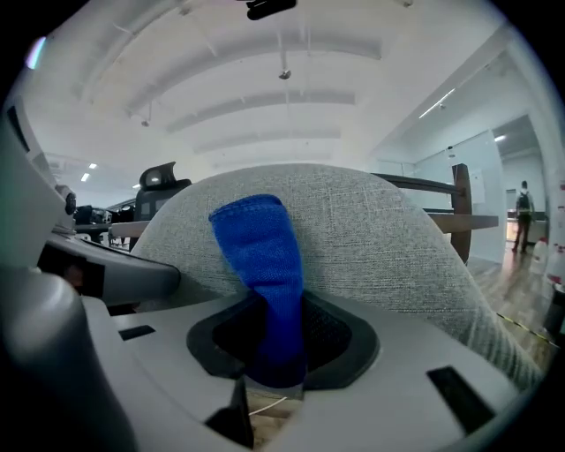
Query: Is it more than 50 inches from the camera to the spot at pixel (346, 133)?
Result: Yes.
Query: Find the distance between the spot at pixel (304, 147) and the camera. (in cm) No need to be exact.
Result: About 451 centimeters.
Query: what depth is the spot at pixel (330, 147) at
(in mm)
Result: 4443 millimeters from the camera.
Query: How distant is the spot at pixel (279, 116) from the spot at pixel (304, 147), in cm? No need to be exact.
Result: ~170 centimeters
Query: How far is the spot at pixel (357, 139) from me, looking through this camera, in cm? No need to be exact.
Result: I'd say 279 centimeters.
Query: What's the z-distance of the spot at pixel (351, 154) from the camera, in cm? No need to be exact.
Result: It's 325 centimeters away.
